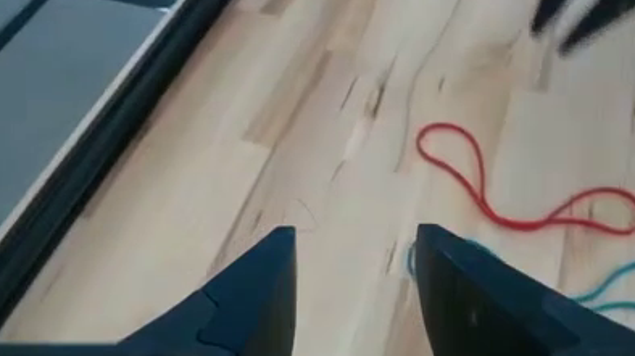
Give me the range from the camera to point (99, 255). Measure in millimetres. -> 303 mm.
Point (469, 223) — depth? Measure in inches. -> 11 in.
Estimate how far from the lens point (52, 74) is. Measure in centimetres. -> 161 cm.
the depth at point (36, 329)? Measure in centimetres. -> 28 cm.
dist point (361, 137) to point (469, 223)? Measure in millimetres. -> 85 mm.
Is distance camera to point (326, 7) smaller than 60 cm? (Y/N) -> Y.
